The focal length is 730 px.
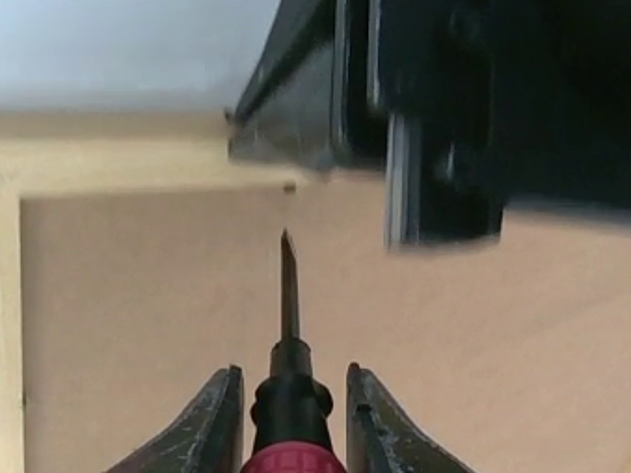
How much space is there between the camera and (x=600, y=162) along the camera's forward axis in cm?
10.9

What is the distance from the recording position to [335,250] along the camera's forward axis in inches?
9.66

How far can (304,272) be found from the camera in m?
0.24

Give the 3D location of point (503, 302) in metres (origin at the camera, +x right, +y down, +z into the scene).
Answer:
(0.079, 0.028, 0.307)

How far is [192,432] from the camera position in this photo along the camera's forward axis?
0.10 meters

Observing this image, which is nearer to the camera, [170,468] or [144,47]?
[170,468]

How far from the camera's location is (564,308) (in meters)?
0.33

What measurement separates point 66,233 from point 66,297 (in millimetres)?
22

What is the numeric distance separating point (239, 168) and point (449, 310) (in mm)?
123

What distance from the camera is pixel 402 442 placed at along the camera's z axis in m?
0.10

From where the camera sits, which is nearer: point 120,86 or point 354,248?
point 120,86

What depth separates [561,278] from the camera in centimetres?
31.7

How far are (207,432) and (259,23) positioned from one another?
11.9cm

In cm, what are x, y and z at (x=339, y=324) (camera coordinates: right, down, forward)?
(0.9, 3.3, 26.8)

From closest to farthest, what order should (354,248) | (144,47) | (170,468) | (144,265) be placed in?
(170,468)
(144,47)
(144,265)
(354,248)

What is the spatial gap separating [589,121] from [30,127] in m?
0.13

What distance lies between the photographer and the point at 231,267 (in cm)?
22.9

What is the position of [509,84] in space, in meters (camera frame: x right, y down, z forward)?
(0.028, -0.022, 0.107)

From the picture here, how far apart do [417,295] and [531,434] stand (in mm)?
162

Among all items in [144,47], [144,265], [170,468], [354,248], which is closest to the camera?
[170,468]

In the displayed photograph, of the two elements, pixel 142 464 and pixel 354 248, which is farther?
pixel 354 248

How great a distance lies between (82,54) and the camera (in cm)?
17.4

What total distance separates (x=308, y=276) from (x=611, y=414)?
26.7 centimetres
